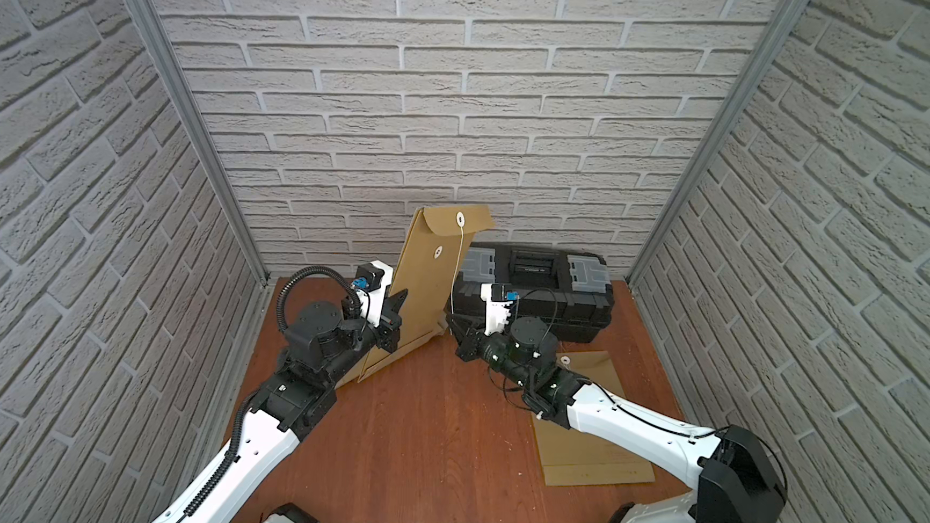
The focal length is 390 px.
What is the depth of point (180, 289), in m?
0.86
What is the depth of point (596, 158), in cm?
97.7
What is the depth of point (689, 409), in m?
1.00
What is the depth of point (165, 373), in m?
0.81
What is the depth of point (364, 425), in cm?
92.6
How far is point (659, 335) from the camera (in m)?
1.15
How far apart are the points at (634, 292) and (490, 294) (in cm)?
82.1
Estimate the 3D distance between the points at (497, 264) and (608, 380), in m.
0.41
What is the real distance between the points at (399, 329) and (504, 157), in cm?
60.9
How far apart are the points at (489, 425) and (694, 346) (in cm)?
56.7
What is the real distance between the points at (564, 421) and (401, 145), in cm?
73.0
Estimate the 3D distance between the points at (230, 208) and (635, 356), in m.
1.16
